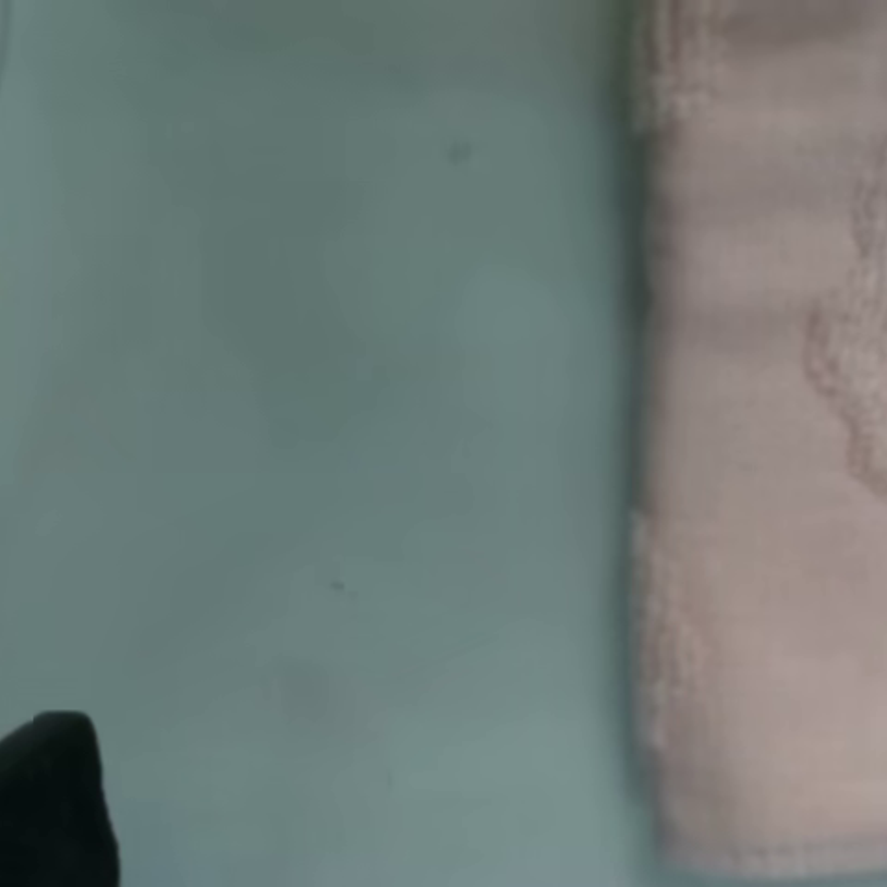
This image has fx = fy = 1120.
Input: Give me the side offset to the towel at x=865, y=531, measured from the fingertips. I need it in cm. Just the number. Count left as positive.
Output: -4.6
Input: What's the along-axis gap between the gripper tips and the towel at x=865, y=531? I need it in cm. Just the number.
Output: 3.4
Input: Where is the towel at x=865, y=531 vertically relative to where my hand is pointing, in the wrist camera image? I need it in cm. Just the number. Use signs: + is up.
Output: 0.5
